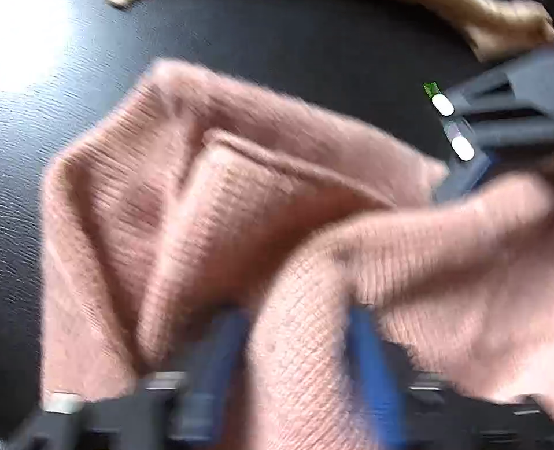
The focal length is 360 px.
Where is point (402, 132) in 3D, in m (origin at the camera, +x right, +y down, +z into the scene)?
(0.094, -0.069, 0.248)

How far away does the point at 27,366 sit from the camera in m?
0.181

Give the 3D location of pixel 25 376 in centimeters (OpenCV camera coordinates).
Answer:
(-17.0, 10.2, 17.8)

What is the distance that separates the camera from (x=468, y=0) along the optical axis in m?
0.216

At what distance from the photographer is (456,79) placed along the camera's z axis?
26.8cm

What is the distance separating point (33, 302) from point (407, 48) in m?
0.360

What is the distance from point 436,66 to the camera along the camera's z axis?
0.271 meters

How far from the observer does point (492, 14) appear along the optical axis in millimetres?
208

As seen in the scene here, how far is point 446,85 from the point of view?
0.869 ft

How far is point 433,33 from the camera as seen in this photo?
0.931ft

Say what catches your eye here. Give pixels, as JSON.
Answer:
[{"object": "pink knit sweater", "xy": [199, 220]}]

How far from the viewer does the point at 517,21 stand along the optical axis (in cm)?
19.9

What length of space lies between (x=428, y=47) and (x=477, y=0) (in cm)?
7.2
